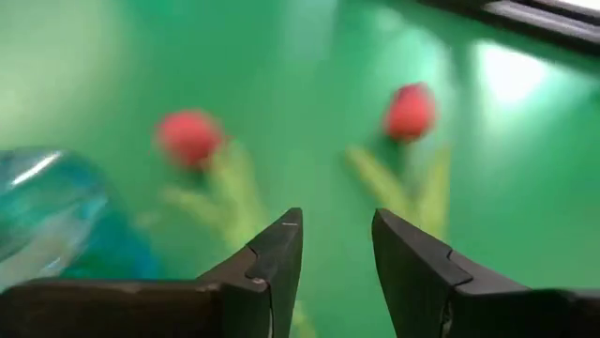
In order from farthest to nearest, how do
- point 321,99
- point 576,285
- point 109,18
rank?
point 109,18, point 321,99, point 576,285

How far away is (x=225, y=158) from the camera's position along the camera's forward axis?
0.728 ft

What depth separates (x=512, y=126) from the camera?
10.23 inches

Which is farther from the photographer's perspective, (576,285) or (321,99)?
(321,99)

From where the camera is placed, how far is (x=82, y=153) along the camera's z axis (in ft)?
0.716

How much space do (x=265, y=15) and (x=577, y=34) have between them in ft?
1.097

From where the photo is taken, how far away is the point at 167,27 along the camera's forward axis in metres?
0.312

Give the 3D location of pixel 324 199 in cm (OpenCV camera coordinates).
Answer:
(1.5, 1.9, 20.8)

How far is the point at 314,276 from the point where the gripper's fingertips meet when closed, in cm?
8.0

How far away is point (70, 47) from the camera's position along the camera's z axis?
11.22 inches

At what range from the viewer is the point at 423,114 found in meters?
0.213

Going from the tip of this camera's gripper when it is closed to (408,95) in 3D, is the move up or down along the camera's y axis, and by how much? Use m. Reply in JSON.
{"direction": "up", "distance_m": 0.075}

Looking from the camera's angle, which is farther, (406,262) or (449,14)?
(449,14)

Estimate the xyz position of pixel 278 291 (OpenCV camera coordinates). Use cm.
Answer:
(-0.6, 2.8, 7.2)

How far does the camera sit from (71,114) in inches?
9.40

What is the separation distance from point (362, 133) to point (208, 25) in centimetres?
20.6

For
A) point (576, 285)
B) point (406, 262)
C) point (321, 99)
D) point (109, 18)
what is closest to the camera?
point (406, 262)

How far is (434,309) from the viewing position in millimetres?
61

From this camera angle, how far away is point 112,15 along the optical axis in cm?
32.0

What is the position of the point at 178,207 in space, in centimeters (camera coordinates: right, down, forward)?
(-8.1, 2.3, 19.8)

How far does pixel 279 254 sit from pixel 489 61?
341mm

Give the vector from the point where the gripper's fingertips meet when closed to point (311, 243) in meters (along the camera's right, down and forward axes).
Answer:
(-0.004, 0.025, 0.080)

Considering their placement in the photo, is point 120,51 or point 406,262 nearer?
point 406,262

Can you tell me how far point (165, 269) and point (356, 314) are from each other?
0.112m

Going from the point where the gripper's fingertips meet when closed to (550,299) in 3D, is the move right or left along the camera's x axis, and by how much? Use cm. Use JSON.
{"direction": "right", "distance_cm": 1.9}

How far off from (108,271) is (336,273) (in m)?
0.116

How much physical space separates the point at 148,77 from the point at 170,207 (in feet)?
0.452
